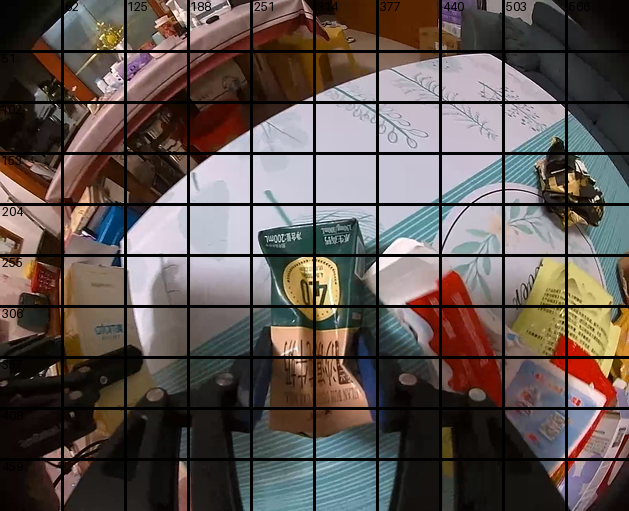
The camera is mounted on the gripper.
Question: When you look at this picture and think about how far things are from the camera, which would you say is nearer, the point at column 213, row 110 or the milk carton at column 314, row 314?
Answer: the milk carton at column 314, row 314

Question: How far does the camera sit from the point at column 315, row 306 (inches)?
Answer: 4.3 inches

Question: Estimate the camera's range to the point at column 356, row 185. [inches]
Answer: 6.5 inches

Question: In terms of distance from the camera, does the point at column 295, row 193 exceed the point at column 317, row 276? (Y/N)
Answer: Y

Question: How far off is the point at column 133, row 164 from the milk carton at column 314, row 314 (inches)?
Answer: 60.9 inches

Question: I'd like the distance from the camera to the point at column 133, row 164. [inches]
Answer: 39.9 inches

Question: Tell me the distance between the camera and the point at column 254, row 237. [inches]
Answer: 6.8 inches

